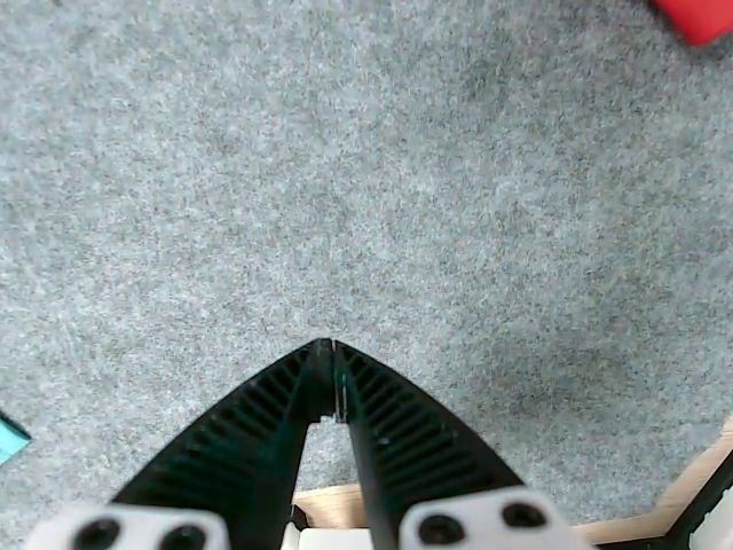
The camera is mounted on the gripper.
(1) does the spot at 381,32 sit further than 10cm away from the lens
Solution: yes
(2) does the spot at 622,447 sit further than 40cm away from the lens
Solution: no
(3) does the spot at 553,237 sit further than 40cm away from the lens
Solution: no
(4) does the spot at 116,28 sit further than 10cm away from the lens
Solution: yes
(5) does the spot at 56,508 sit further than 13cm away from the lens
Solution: yes
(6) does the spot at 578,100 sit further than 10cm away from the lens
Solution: yes
